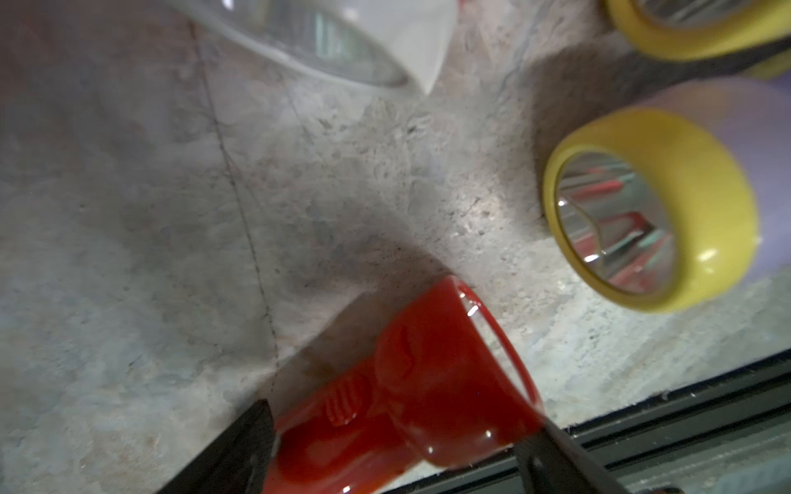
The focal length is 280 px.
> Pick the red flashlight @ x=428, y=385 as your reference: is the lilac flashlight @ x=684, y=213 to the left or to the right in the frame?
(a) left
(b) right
(b) right
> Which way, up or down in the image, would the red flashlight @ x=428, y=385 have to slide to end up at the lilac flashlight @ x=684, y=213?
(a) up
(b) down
(a) up
